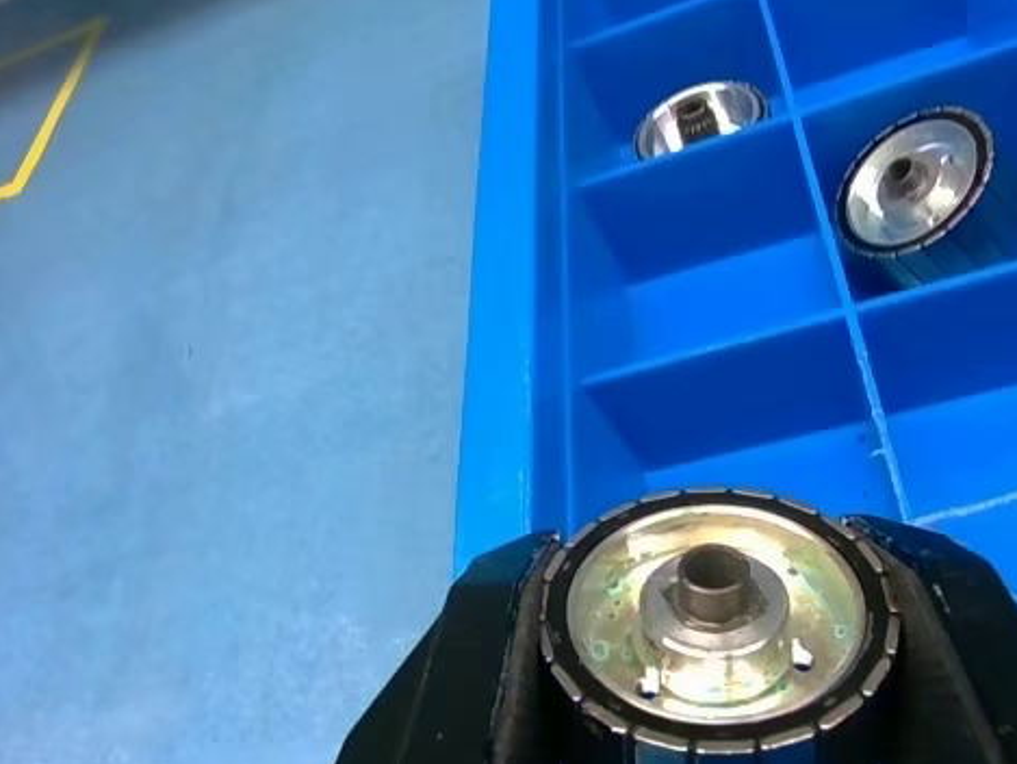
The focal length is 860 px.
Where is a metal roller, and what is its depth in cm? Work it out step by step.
Pixel: (723, 624)
Edges: (554, 682), (883, 682)
Span in the image = 883 - 554 = 329 px
True span: about 3.1 cm
Depth = focal length * true span / span in the image = 860 * 3.1 / 329 = 8.1 cm
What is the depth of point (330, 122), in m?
0.368
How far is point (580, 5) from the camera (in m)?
0.240
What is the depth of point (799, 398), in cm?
17.0
